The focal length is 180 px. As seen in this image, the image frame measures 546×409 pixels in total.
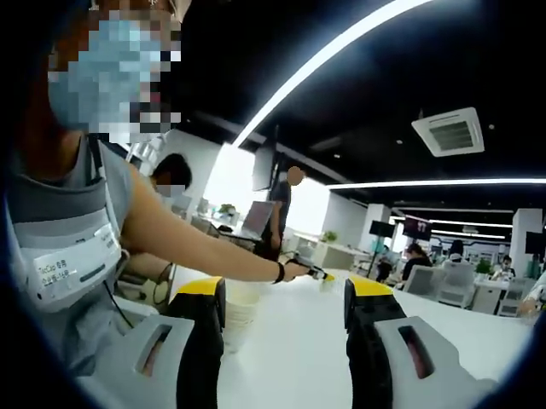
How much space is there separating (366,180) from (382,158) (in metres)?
1.51

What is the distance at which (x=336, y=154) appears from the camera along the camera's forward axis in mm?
4142

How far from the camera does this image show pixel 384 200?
584.5 cm

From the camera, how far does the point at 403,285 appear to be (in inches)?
55.54

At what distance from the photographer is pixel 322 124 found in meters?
3.20

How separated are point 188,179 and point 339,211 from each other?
6161mm

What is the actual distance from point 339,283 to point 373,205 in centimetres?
646.8

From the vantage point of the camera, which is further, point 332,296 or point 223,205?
point 223,205

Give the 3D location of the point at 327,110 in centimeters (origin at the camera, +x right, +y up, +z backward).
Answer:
(78.3, 152.3, -273.6)

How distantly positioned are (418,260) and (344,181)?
3.99 m

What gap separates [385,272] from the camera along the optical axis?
4.42 metres

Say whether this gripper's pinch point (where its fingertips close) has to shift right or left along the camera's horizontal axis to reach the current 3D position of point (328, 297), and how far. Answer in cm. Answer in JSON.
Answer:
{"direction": "right", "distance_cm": 17.7}

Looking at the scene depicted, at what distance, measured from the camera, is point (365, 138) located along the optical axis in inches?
121.56

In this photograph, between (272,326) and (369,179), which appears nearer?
(272,326)

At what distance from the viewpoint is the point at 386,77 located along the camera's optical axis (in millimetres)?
1593

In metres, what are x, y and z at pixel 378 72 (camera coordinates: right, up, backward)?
(1.197, 1.567, -1.573)

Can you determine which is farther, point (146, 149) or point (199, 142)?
point (199, 142)

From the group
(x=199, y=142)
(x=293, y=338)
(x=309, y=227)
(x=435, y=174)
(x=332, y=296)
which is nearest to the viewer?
(x=293, y=338)

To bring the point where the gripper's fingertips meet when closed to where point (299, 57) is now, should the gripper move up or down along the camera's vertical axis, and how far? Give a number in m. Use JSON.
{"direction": "up", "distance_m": 1.887}

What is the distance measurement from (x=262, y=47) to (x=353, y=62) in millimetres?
1170

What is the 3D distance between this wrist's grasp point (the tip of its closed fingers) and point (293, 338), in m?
0.32

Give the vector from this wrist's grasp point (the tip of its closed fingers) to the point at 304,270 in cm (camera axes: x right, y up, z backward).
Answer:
(7.7, -20.6, -50.3)

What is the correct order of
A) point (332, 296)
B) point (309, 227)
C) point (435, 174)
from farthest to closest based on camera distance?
1. point (309, 227)
2. point (435, 174)
3. point (332, 296)

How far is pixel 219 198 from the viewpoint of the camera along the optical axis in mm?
4917

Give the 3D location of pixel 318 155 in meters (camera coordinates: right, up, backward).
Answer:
(0.974, 1.153, -4.523)

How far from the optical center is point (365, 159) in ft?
12.68

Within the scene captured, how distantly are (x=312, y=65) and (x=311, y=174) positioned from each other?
14.804ft
